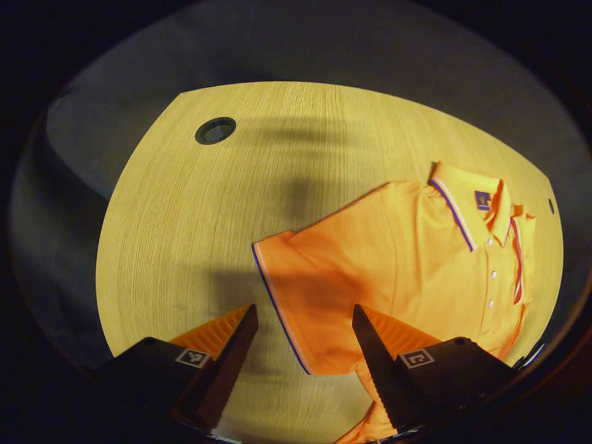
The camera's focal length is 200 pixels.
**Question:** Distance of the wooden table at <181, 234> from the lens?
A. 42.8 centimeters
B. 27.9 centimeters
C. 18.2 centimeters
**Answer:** C. 18.2 centimeters

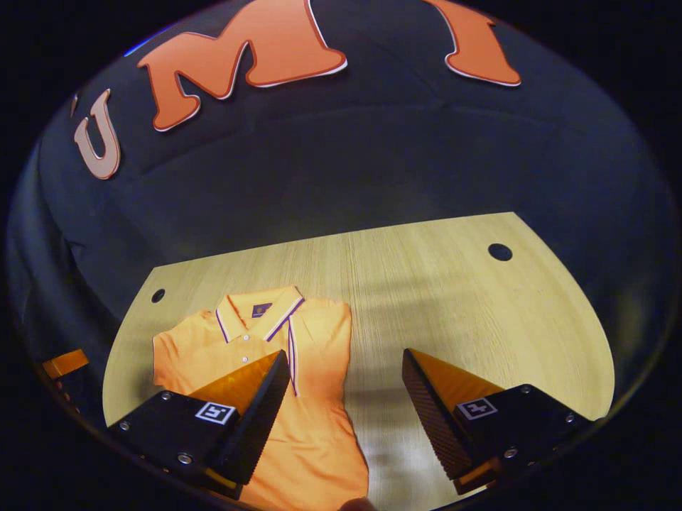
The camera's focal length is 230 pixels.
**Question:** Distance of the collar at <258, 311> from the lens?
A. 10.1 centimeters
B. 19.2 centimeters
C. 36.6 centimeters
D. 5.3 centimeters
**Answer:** C. 36.6 centimeters

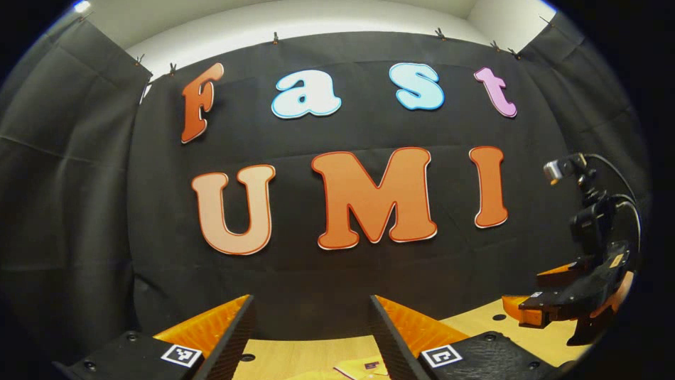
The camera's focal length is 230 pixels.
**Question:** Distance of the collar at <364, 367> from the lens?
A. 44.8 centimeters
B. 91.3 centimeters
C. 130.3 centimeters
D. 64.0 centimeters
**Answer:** A. 44.8 centimeters

